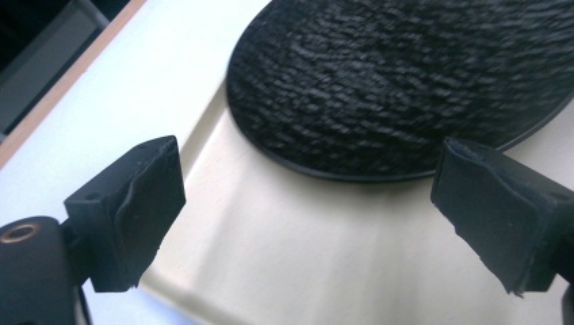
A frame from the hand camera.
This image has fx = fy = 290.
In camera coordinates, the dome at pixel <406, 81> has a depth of 18.1 cm.
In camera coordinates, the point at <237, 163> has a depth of 20.0 cm.
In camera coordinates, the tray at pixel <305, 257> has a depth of 15.2 cm.
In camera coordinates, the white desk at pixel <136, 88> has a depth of 30.3 cm.
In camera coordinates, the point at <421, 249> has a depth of 13.6 cm.
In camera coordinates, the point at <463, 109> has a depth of 15.7 cm.
